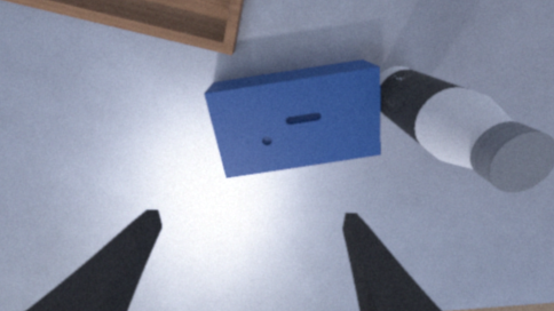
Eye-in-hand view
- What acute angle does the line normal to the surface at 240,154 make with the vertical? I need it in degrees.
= 0
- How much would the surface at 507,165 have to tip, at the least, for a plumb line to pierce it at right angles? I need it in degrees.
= 0
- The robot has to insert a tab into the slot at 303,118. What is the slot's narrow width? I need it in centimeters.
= 0.6
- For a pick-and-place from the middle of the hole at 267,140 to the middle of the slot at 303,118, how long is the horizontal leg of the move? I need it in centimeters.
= 3.2
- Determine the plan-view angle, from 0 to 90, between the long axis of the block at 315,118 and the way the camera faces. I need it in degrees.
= 85
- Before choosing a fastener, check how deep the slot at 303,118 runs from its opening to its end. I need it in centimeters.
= 0.6
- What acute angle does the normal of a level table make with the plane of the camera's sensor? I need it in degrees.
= 64
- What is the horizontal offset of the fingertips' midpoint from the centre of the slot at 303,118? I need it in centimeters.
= 3.8
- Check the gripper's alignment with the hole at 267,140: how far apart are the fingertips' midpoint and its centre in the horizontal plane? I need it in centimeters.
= 0.7
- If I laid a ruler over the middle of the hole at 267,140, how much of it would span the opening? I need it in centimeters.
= 0.8
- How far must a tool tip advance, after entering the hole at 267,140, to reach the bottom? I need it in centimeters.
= 0.4
